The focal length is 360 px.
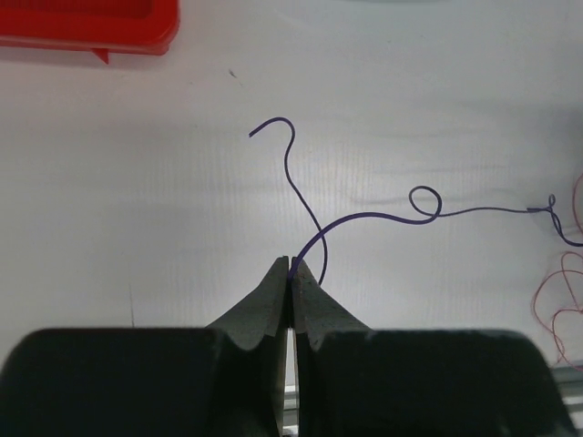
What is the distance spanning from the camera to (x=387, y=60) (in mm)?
298

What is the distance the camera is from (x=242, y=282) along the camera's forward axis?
0.308 meters

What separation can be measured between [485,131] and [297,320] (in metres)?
0.314

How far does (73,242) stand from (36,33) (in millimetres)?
152

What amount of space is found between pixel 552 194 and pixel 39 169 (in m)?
0.449

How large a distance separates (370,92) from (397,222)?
11.5 centimetres

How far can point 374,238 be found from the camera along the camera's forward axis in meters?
0.317

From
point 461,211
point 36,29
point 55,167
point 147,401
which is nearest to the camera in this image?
point 147,401

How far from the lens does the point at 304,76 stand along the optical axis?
29.2 centimetres

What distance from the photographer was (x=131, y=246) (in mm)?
292

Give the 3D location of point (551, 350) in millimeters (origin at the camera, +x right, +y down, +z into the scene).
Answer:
(275, 124, 356)

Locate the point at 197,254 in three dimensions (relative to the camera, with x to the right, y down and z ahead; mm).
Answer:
(-72, 22, 299)

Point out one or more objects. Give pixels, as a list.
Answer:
- dark purple strand (368,214)

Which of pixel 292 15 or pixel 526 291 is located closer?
pixel 292 15

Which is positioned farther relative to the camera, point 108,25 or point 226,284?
point 226,284

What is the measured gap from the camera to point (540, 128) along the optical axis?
0.323m

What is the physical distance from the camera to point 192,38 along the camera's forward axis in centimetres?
27.8

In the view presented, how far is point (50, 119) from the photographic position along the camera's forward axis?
0.273 metres
